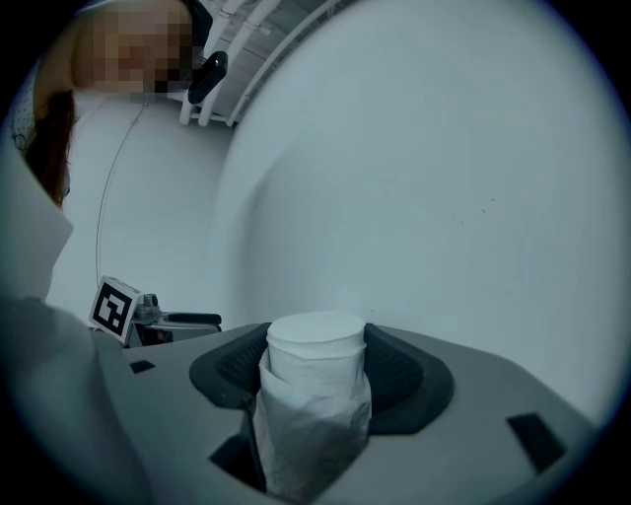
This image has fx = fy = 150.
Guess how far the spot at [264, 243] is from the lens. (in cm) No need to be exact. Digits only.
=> 24
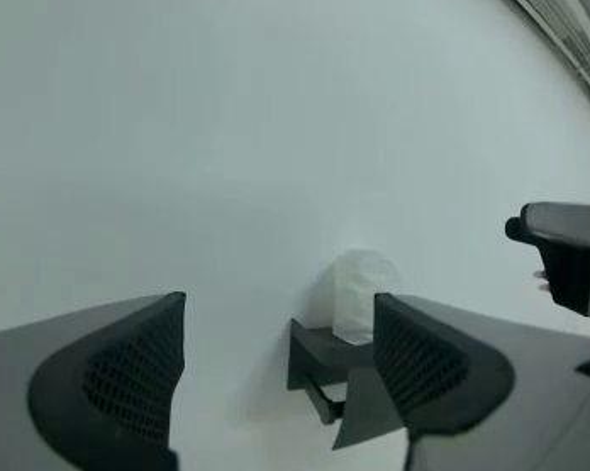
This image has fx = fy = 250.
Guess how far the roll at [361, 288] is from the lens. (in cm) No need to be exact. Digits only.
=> 28
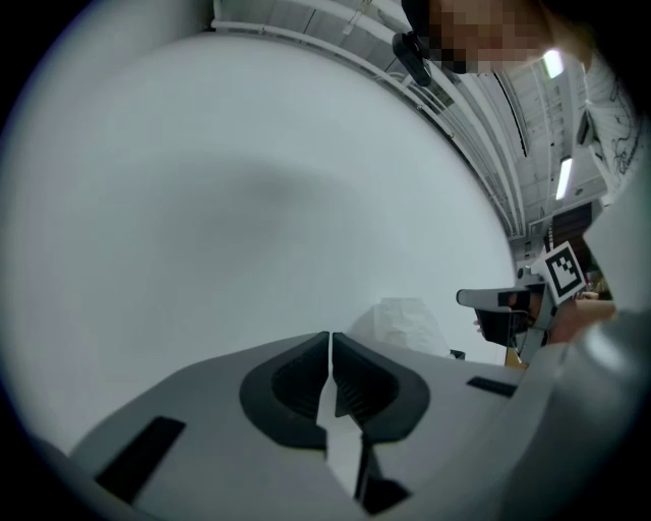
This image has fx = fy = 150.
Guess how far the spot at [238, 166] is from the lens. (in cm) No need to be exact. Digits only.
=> 17
